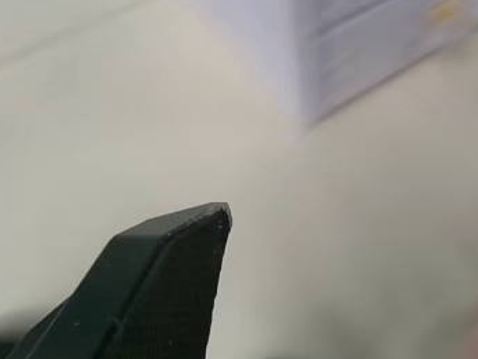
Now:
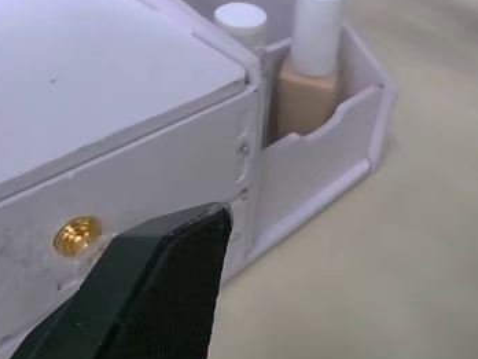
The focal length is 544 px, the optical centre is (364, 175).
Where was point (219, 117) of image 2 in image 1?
out of view
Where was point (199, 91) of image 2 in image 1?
out of view
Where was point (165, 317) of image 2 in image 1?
on the gripper
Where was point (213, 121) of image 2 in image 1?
out of view
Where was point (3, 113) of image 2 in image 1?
out of view
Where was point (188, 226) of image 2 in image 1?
on the gripper
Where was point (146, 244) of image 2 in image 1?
on the gripper
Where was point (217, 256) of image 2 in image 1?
on the gripper
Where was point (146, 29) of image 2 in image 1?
out of view
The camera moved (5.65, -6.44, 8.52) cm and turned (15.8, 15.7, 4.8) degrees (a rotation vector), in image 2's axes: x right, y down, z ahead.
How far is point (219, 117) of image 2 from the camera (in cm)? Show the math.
Match in image 1: out of view, so can't triangulate
Depth ≈ 19.0 cm
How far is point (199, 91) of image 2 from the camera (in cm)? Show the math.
Match in image 1: out of view, so can't triangulate
Depth ≈ 18.5 cm
